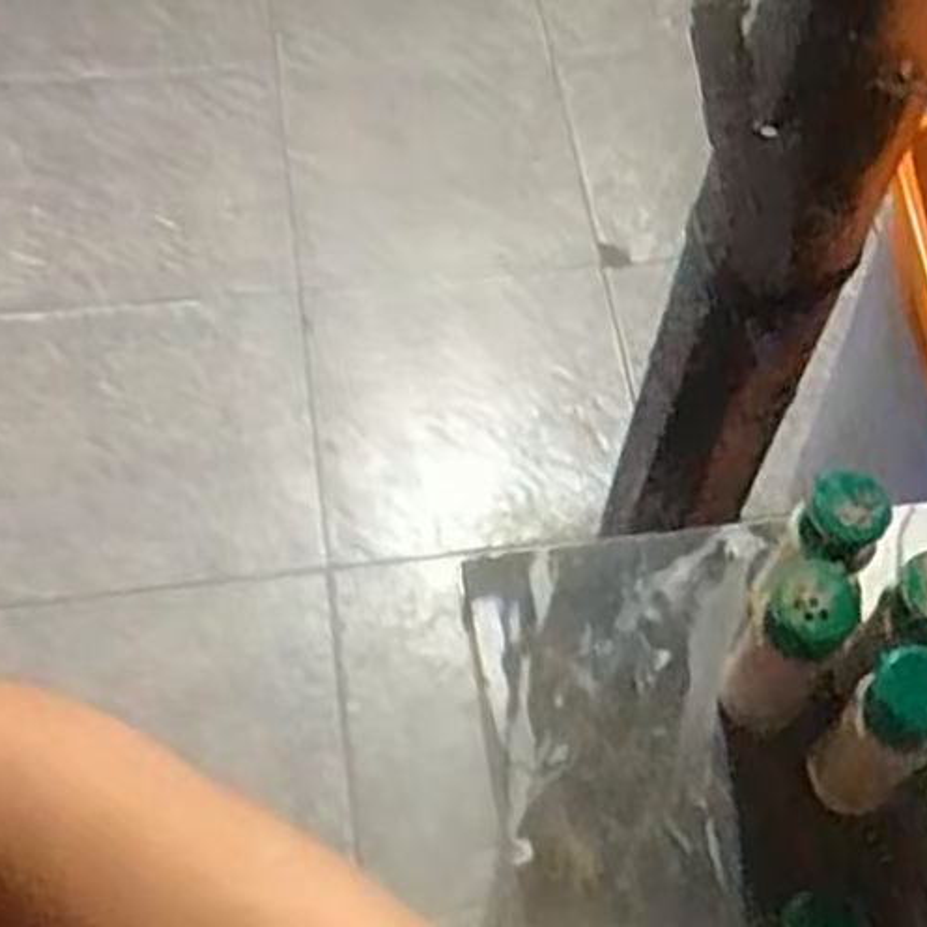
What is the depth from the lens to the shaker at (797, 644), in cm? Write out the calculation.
Edge pixels: (836, 562), (731, 722)
True size across the line of sight ≈ 8.0 cm
Size in pixels = √((836 - 731)² + (722 - 562)²) = 191 px
Focal length ≈ 1330 px
Distance = focal length · true size / size in pixels = 1330 · 8.0 / 191 = 55.7 cm
